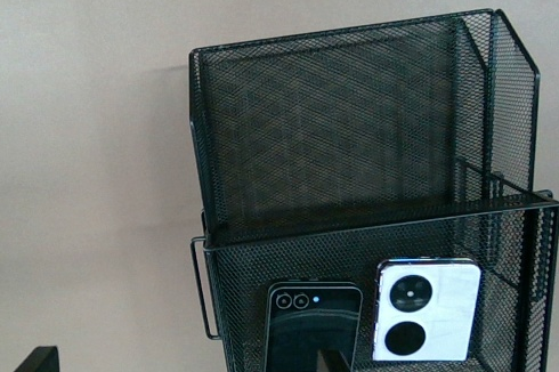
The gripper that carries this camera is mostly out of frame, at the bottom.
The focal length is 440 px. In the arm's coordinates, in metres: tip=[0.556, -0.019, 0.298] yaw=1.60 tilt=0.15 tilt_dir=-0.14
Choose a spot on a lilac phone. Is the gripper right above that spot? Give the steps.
Lilac phone: at (426, 309)
Going straight down, the gripper lands at: (211, 212)
Gap right in the picture: about 0.165 m
Gap up in the picture: about -0.070 m
Picture right, in the arm's axes = (cos(yaw), sin(yaw)) = (cos(1.60), sin(1.60)) = (-0.029, 1.000)
Picture up, in the arm's axes = (-sin(yaw), cos(yaw)) = (-1.000, -0.029)
Move = gap right * picture right + gap up * picture up = 0.165 * (-0.029, 1.000) + (-0.070) * (-1.000, -0.029) = (0.065, 0.167) m
New position = tip + move = (0.556, -0.019) + (0.065, 0.167) = (0.621, 0.148) m
Distance to move = sqrt(0.065^2 + 0.167^2) = 0.179 m
Lined up (within 0.02 m)? 0.179 >= 0.02, so no
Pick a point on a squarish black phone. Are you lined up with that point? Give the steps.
Squarish black phone: at (310, 330)
Going straight down, the gripper lands at: (211, 212)
Gap right in the picture: about 0.077 m
Gap up in the picture: about -0.086 m
Picture right, in the arm's axes = (cos(yaw), sin(yaw)) = (cos(1.60), sin(1.60)) = (-0.029, 1.000)
Picture up, in the arm's axes = (-sin(yaw), cos(yaw)) = (-1.000, -0.029)
Move = gap right * picture right + gap up * picture up = 0.077 * (-0.029, 1.000) + (-0.086) * (-1.000, -0.029) = (0.084, 0.079) m
New position = tip + move = (0.556, -0.019) + (0.084, 0.079) = (0.640, 0.060) m
Distance to move = sqrt(0.084^2 + 0.079^2) = 0.115 m
Lined up (within 0.02 m)? 0.115 >= 0.02, so no
